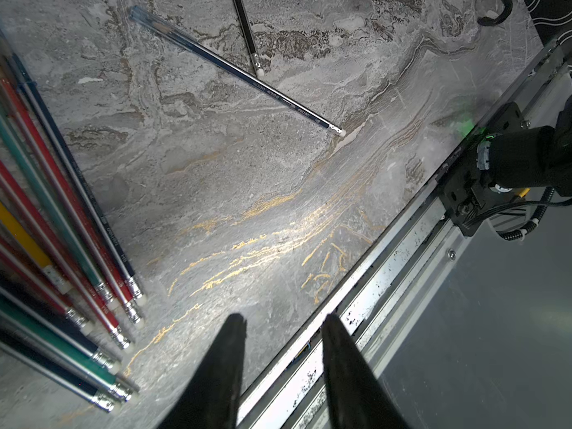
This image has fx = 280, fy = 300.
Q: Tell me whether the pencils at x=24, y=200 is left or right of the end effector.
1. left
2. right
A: 1.
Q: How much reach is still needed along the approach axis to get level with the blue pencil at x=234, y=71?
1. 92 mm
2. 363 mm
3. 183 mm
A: 3.
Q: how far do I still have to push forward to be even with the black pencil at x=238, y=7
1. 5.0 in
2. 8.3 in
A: 2.
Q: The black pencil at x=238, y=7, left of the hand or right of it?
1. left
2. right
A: 1.
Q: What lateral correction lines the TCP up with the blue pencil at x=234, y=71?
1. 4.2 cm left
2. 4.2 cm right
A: 1.
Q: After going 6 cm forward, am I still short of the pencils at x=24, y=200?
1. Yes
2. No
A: 1.
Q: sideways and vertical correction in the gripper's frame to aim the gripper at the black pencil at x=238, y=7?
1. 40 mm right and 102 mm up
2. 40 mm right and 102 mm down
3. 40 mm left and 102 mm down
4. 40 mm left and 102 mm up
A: 4.
